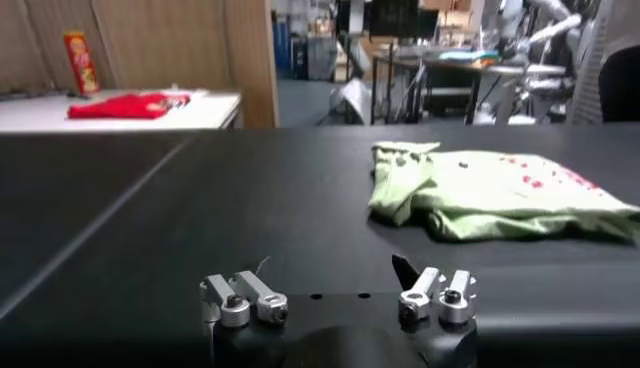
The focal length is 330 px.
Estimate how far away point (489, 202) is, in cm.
38.7
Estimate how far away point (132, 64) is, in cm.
138.5
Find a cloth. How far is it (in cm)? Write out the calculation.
Pixel: (130, 106)
Edges: (71, 106), (174, 106)
Size in pixels = 174 - 71 = 103 px
Real size ≈ 27.4 cm
Depth = focal length × real size / size in pixels = 330 × 27.4 / 103 = 87.8 cm
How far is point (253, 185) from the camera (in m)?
0.506
